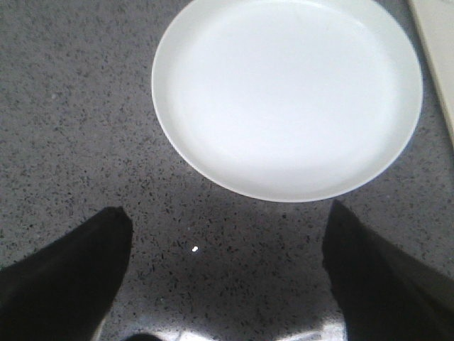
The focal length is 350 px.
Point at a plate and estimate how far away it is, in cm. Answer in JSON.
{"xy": [289, 99], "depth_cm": 25.7}
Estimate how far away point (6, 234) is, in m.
0.232
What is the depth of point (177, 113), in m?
0.249
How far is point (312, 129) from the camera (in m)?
0.247
